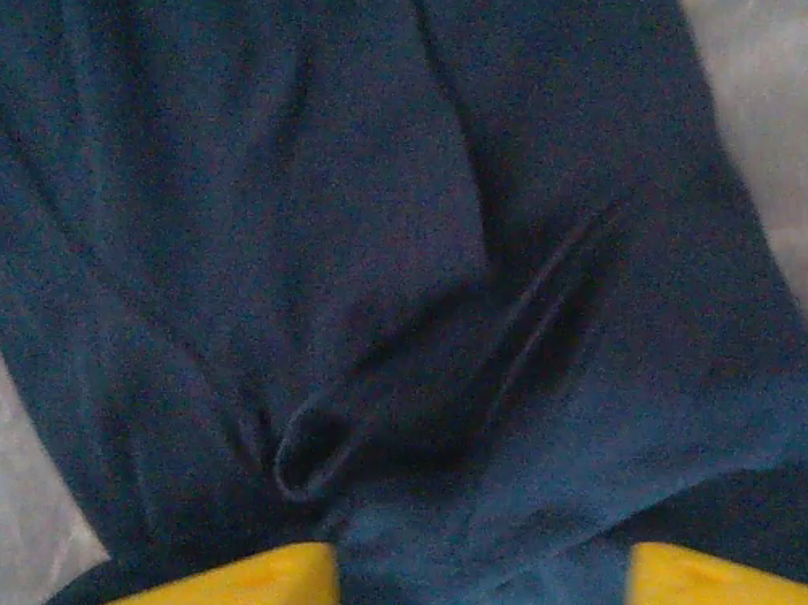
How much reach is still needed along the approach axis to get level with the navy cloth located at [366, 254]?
9.6 centimetres from the fingertips.
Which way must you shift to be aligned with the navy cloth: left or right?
It's left for the navy cloth.
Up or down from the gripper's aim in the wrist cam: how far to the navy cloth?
1.7 centimetres up relative to the gripper axis.
